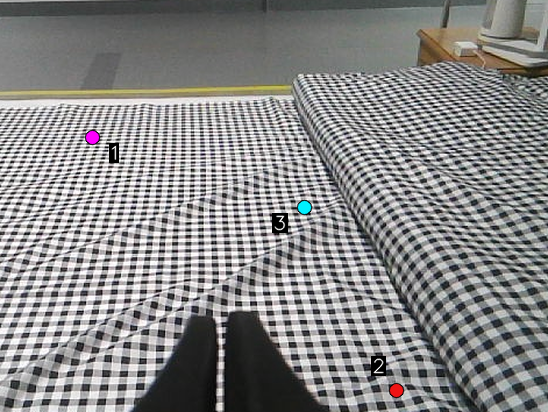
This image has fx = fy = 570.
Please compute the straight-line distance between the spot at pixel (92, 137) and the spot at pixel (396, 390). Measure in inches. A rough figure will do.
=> about 34 inches
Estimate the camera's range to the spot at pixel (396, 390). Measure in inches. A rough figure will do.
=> about 26 inches
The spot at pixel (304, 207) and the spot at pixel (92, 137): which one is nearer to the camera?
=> the spot at pixel (304, 207)
